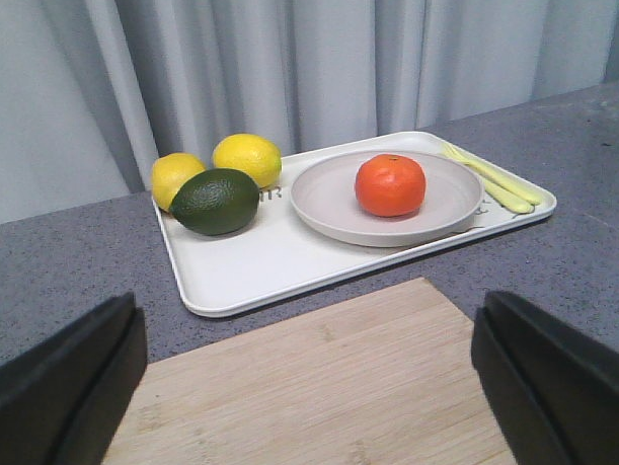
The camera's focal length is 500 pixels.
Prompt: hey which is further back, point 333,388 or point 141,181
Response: Point 141,181

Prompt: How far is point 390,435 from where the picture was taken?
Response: 282 millimeters

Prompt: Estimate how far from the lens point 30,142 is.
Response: 534 millimeters

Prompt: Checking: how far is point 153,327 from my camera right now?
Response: 391 millimeters

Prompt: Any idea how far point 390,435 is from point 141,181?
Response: 466 millimeters

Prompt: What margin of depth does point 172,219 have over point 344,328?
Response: 179 millimeters

